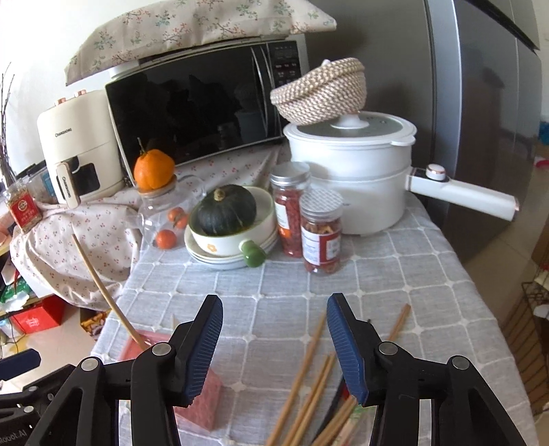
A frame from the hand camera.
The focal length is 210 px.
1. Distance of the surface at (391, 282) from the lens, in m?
0.340 meters
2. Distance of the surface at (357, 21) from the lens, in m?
0.471 meters
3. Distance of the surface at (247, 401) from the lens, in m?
0.233 meters
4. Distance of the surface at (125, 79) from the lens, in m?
0.392 meters
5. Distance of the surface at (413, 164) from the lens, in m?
0.530 meters
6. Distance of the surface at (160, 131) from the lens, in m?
0.491 meters
